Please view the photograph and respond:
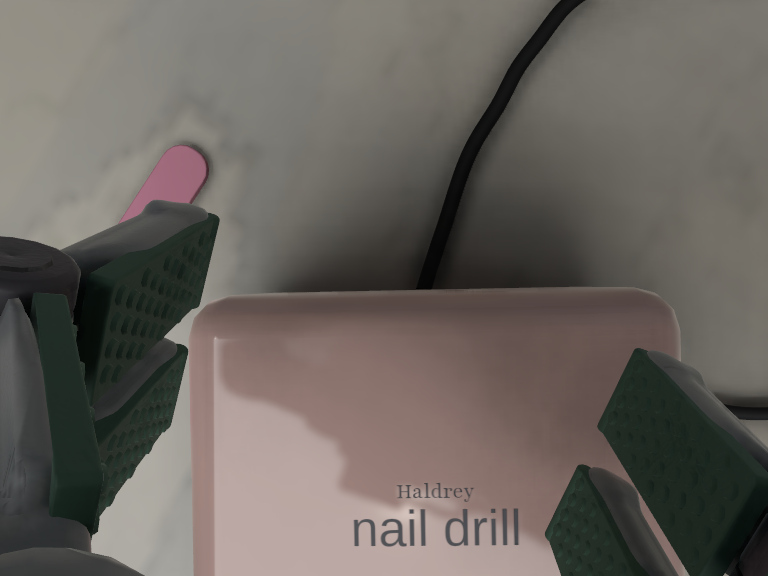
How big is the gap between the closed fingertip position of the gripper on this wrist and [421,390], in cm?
4.2

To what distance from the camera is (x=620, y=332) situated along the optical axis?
0.544 feet

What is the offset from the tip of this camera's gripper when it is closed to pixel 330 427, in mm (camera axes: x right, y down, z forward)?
(-17, 13, 42)

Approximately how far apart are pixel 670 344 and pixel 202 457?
131 mm

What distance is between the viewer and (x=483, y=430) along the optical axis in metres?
0.167

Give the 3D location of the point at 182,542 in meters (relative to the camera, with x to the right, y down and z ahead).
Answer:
(-0.083, 0.105, 0.256)

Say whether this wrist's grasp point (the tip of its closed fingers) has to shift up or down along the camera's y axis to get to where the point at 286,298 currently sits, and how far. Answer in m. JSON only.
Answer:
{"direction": "up", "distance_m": 0.021}

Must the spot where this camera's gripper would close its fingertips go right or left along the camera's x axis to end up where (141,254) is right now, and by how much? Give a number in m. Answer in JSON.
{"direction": "left", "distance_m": 0.039}

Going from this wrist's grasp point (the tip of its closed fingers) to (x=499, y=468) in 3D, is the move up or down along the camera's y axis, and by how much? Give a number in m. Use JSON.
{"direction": "down", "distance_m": 0.024}

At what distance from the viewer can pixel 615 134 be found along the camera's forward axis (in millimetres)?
250

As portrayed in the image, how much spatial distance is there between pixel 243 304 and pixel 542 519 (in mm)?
100

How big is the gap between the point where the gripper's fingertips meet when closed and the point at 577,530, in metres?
0.048

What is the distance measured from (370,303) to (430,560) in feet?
0.234

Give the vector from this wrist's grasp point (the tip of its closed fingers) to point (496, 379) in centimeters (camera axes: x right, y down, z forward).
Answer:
(2.8, 0.0, 4.0)

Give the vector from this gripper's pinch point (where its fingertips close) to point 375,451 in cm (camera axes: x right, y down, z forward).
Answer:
(-0.4, 2.0, 4.1)

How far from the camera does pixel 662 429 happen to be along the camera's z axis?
0.112 metres

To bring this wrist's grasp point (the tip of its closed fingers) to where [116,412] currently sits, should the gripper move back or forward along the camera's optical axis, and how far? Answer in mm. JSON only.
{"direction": "back", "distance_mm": 21}

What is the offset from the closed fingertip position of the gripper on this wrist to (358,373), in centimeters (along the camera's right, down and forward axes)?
(-0.9, -0.1, 4.1)

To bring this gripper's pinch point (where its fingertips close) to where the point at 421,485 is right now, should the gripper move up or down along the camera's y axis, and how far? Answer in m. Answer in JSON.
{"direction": "down", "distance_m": 0.029}

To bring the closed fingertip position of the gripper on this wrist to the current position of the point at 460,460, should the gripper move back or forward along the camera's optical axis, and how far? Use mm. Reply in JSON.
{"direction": "forward", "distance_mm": 40}
